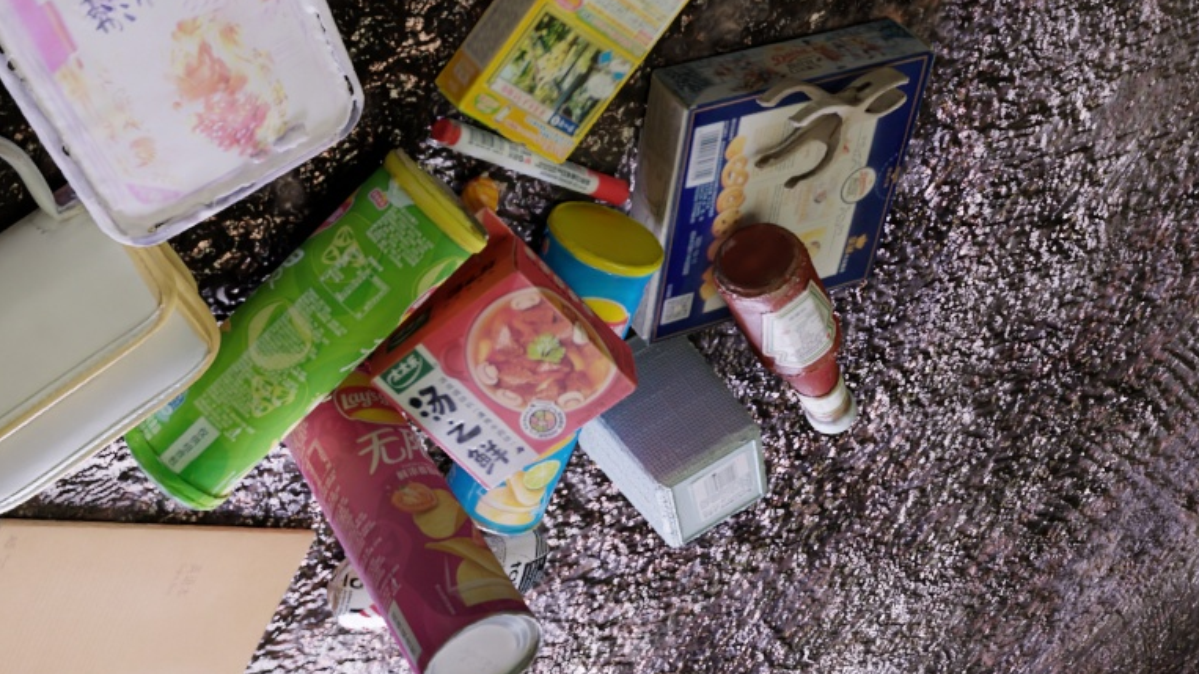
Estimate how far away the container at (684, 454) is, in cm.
95.4
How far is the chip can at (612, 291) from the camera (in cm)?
88.8
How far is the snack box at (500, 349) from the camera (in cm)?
81.3
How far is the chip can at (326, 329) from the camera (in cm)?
77.3
